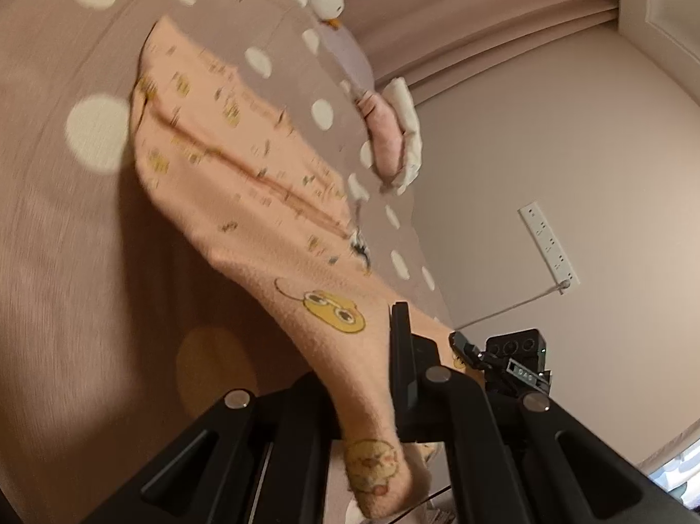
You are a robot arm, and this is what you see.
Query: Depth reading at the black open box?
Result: Not in this picture
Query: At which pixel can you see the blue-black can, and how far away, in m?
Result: Not visible
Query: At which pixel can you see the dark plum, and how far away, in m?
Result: Not in frame
Query: Is there a power strip in view?
Result: Yes
Query: What gripper opening do I need for the pink cushion?
Result: 0.086 m
